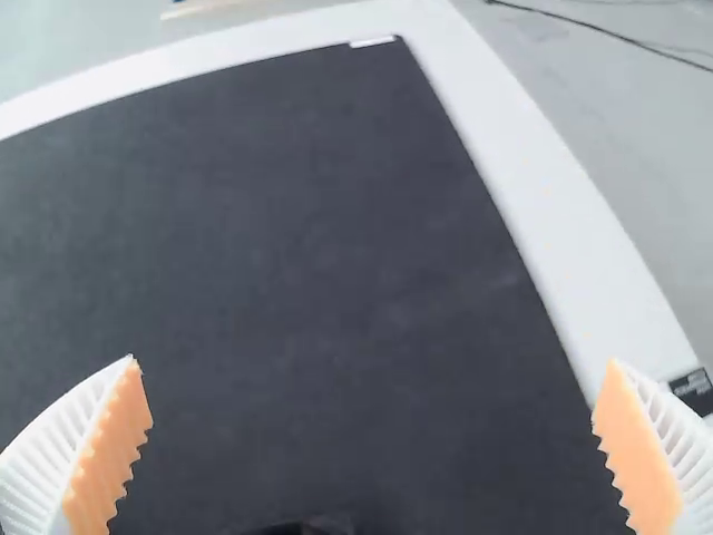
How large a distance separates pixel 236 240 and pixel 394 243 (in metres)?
0.16

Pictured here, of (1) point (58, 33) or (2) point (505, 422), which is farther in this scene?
(1) point (58, 33)

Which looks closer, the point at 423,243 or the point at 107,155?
the point at 423,243

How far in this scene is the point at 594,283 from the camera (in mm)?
551

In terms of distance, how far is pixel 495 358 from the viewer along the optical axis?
1.650ft

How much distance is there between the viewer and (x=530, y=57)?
0.86m

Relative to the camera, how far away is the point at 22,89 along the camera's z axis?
0.96 metres

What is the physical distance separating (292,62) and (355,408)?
1.846ft

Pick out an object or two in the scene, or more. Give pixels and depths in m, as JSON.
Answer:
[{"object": "white bench", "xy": [579, 279], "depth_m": 0.555}]

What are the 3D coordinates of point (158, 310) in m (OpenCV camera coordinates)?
(-0.199, 0.028, 0.564)

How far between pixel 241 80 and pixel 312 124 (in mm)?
171

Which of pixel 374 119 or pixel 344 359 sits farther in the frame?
pixel 374 119

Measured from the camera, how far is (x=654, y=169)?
67.2 centimetres

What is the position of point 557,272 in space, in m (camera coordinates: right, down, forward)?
(0.183, -0.008, 0.562)

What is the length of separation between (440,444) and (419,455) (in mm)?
19

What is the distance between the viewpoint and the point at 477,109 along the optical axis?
2.420ft

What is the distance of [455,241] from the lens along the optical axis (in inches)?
23.28

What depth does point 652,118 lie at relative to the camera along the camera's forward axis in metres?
0.74
